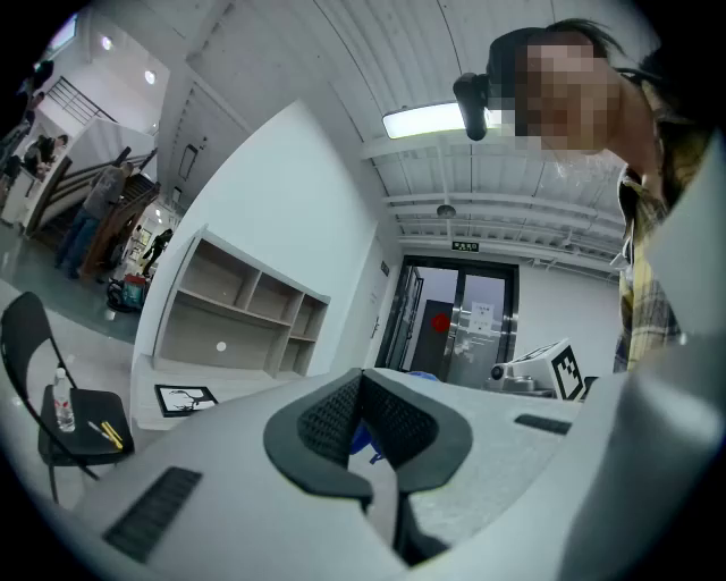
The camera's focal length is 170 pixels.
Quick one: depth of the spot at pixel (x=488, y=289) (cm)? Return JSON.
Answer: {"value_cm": 240}
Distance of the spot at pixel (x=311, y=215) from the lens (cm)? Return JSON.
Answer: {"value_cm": 112}
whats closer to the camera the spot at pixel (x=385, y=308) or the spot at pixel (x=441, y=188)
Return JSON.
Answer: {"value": "spot at pixel (x=441, y=188)"}
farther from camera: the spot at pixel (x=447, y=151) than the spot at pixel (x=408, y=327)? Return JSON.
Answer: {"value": false}
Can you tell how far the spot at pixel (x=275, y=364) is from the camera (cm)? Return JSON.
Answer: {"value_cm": 90}
